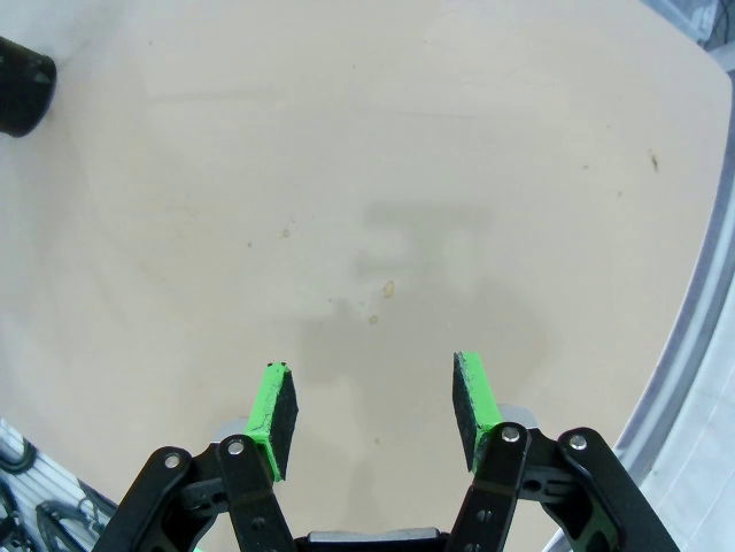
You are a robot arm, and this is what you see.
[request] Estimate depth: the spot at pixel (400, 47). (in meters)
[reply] The spot at pixel (400, 47) sits about 0.252 m away.
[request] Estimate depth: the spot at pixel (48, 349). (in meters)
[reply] The spot at pixel (48, 349) sits about 0.283 m away.
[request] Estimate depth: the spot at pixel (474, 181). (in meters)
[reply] The spot at pixel (474, 181) sits about 0.260 m away.
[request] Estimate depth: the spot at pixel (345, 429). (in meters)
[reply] The spot at pixel (345, 429) sits about 0.281 m away.
